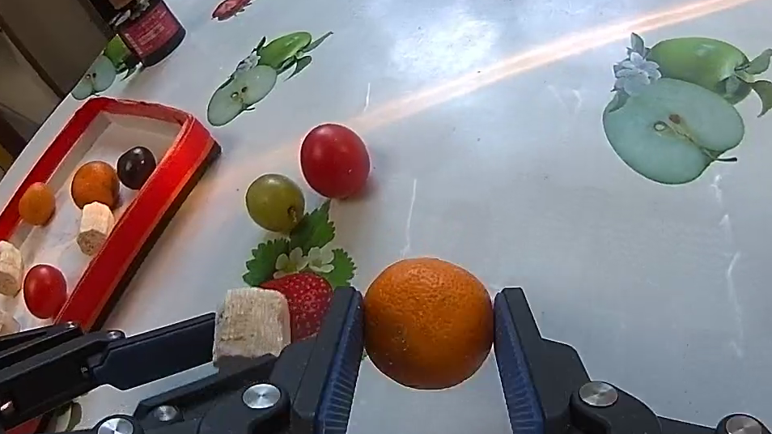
Query: Is the red tomato @ <332, 154> too wide to go between the gripper's fingers at their full opening of 50 mm?
Result: No
Query: left or right: which way does the red label go to reach the red tomato @ <332, 154>?
Result: Right
Query: In terms of the image's left and right, which way does the orange @ <427, 329> go to reach the red label?
Result: Left
Query: Hey, can you tell me whether the red label is closer to the camera or farther from it than the red tomato @ <332, 154>?
Result: Farther
Query: Would carrying the orange @ <427, 329> to the red tomato @ <332, 154> move it farther from the camera or closer to the camera?
Result: Farther
Query: To be placed on the red tomato @ <332, 154>, does the red label have to go down or up in the frame?
Result: Down
